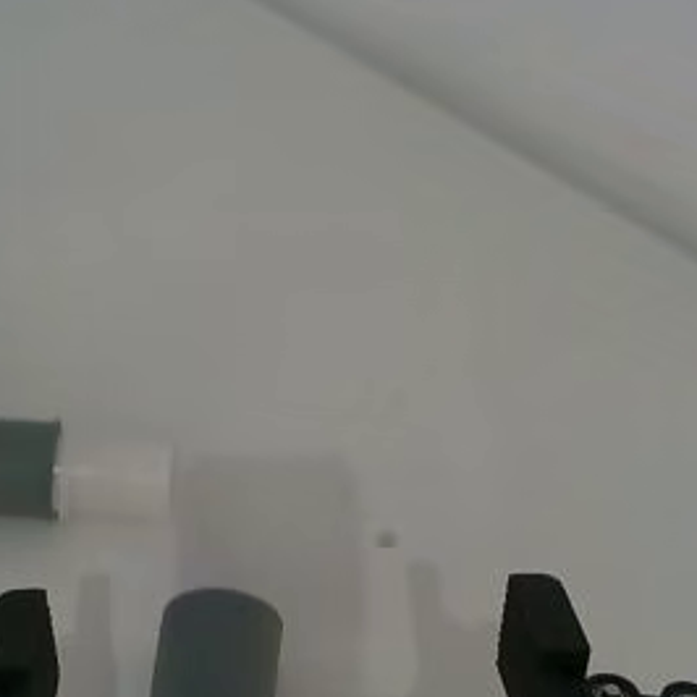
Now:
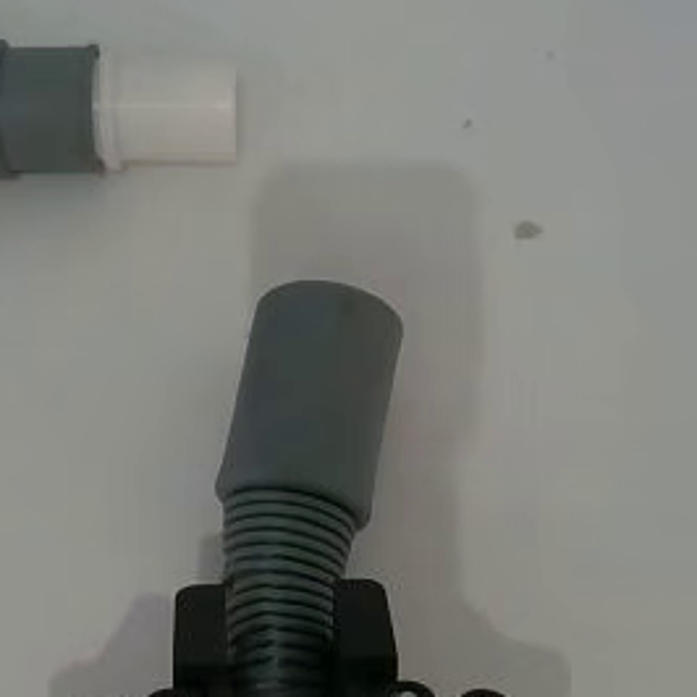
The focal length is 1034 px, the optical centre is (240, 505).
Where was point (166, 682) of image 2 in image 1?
out of view
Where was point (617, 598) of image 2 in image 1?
out of view
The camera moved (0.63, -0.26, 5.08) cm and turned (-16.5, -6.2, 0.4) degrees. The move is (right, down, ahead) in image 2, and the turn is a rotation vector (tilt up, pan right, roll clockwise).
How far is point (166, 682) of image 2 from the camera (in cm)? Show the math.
Match in image 1: out of view, so can't triangulate
Depth: about 16.6 cm
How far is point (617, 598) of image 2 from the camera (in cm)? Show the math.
Match in image 1: out of view, so can't triangulate
Depth: about 16.5 cm
